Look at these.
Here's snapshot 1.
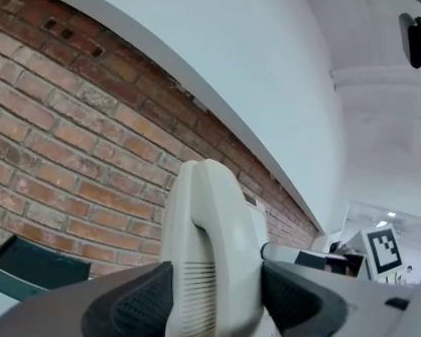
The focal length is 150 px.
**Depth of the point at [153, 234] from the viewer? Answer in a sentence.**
That's 49.0 centimetres.

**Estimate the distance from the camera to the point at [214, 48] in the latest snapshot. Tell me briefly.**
Approximately 40.9 centimetres.

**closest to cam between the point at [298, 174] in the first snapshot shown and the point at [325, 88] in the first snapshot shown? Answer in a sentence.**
The point at [298, 174] in the first snapshot shown is closest.

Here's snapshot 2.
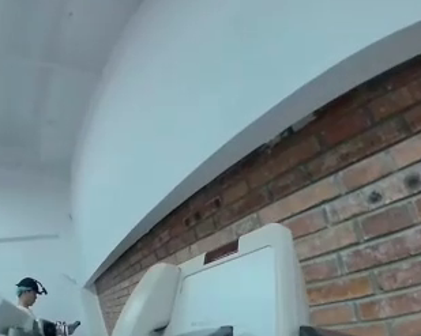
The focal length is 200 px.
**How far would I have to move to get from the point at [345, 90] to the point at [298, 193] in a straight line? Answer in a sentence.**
That's roughly 26.7 centimetres.

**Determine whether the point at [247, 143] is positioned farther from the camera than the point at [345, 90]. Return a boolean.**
true

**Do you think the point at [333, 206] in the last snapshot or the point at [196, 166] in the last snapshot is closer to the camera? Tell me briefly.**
Going with the point at [333, 206] in the last snapshot.

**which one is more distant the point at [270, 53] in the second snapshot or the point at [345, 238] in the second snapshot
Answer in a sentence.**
The point at [270, 53] in the second snapshot lies farther out.

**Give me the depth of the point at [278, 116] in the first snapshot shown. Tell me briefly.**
Approximately 63.7 centimetres.

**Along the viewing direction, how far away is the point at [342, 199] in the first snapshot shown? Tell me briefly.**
Roughly 202.8 centimetres.

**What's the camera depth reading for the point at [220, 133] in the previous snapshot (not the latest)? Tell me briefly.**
About 63.5 centimetres.

